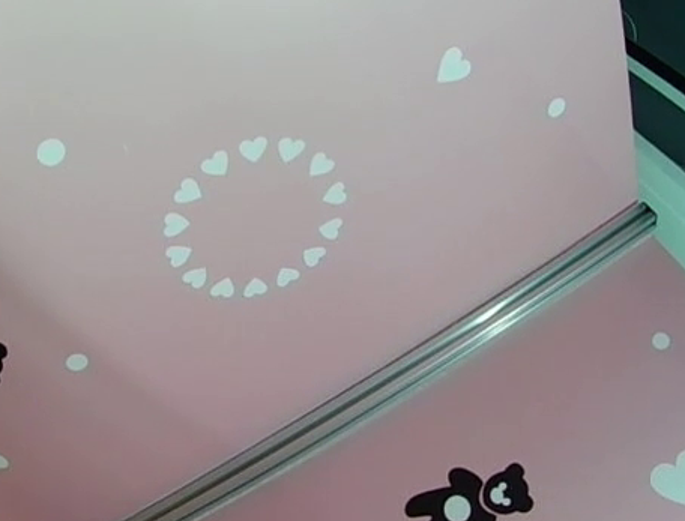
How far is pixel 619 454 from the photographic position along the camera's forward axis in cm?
63.3

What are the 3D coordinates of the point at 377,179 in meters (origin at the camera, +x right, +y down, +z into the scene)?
(0.033, -0.075, 0.587)

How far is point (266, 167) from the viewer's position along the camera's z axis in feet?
1.73

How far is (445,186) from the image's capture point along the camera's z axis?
2.062 feet

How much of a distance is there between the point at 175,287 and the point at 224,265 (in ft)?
0.17

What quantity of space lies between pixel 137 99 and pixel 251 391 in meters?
0.37

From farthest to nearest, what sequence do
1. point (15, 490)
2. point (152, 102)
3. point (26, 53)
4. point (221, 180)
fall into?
point (15, 490)
point (221, 180)
point (152, 102)
point (26, 53)

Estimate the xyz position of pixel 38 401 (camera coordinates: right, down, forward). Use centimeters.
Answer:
(-30.9, 13.9, 57.1)

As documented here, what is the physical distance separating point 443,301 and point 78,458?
467 mm

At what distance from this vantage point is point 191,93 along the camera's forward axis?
18.00 inches

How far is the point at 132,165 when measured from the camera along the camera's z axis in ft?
1.55

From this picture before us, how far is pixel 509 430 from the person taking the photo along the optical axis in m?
0.70

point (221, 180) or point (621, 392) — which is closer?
point (221, 180)

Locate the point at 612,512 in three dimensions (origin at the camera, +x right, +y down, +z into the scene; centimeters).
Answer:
(29.1, 27.2, 59.9)

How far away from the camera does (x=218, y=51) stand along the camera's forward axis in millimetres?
444

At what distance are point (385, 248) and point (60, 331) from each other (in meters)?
0.33

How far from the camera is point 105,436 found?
0.65 metres

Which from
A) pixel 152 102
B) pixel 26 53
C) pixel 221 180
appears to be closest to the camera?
pixel 26 53

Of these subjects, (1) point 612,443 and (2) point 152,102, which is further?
(1) point 612,443

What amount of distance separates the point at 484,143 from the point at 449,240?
0.397 ft

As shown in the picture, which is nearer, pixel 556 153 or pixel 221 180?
pixel 221 180

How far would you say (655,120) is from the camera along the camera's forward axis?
2.68 meters

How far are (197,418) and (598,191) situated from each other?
0.55 metres
